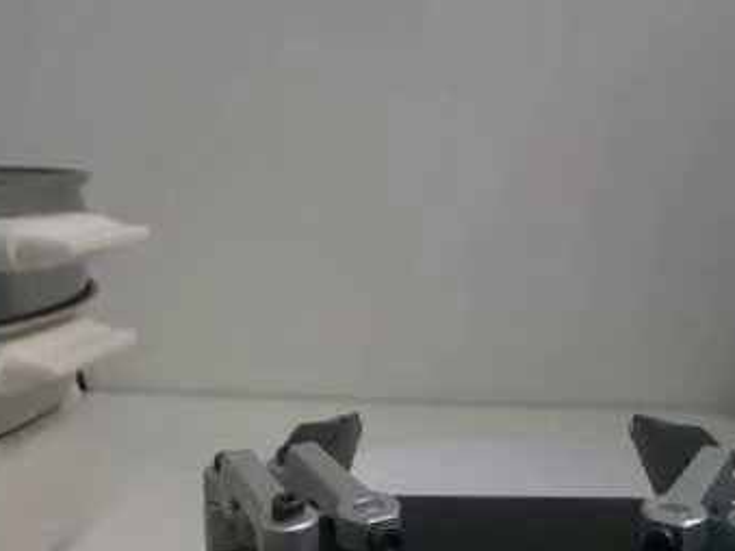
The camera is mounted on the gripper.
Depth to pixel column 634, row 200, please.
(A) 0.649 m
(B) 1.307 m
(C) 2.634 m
A
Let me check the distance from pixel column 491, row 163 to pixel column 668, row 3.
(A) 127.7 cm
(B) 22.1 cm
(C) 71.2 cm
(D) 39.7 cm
B
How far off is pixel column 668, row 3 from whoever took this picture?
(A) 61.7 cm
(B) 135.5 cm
A
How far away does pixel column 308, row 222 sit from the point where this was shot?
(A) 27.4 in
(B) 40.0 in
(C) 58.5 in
A
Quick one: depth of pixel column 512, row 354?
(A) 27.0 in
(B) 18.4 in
A
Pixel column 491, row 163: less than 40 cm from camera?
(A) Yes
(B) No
B
